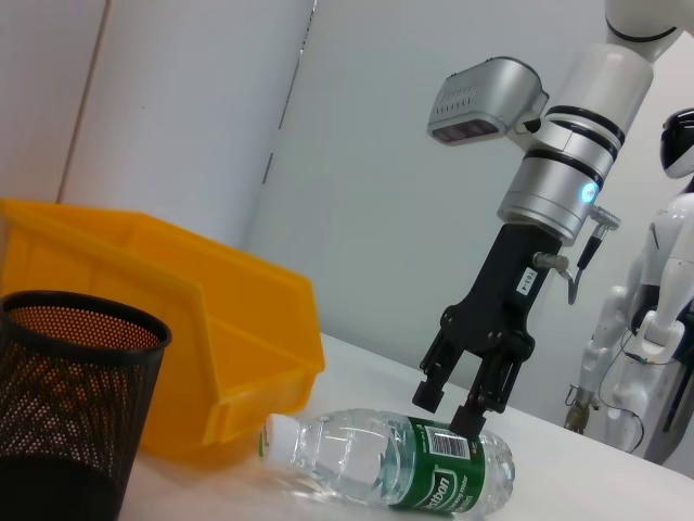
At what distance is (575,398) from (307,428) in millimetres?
2257

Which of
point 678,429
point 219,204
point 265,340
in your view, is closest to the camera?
point 265,340

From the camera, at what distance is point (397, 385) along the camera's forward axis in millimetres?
732

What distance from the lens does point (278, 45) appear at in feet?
2.617

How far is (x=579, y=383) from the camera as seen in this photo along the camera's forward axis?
243.2 centimetres

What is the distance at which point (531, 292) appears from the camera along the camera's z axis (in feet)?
1.614

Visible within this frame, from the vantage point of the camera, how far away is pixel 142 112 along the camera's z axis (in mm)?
587

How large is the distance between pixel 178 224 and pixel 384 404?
0.294 meters

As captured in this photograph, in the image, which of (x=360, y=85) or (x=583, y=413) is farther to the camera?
(x=583, y=413)

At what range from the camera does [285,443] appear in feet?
1.385

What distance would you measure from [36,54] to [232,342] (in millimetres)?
253

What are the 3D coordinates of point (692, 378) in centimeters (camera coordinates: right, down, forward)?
(102.8, 33.5, 194.7)

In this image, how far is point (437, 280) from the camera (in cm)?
84.5

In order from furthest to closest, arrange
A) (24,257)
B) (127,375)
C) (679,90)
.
(679,90)
(24,257)
(127,375)

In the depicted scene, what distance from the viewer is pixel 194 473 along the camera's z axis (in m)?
0.422

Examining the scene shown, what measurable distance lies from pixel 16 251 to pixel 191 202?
11.10 inches

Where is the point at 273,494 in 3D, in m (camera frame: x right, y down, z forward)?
(-0.043, 0.149, 0.428)

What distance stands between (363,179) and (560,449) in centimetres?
40.2

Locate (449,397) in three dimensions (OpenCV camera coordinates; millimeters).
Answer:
(124, 152, 750)

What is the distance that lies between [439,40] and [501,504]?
22.32 inches

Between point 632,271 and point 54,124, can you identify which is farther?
point 632,271

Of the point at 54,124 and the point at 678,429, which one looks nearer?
the point at 54,124

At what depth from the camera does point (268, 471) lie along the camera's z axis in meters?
0.455
